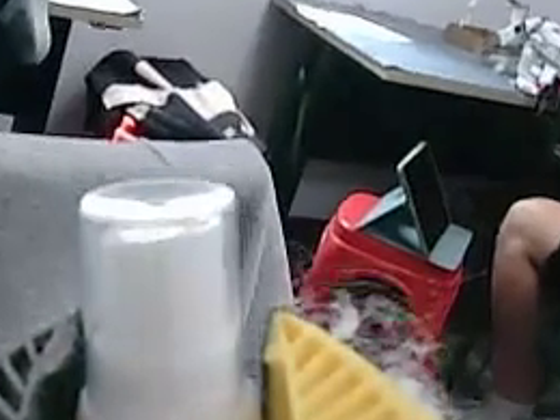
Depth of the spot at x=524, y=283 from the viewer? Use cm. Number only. 178.7
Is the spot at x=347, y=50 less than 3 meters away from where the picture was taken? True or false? True.
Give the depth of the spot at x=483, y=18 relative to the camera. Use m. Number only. 2.822
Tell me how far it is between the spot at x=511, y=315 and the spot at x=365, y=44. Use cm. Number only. 77.0
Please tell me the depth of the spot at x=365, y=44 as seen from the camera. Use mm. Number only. 2281
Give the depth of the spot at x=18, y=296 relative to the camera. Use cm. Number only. 58.0
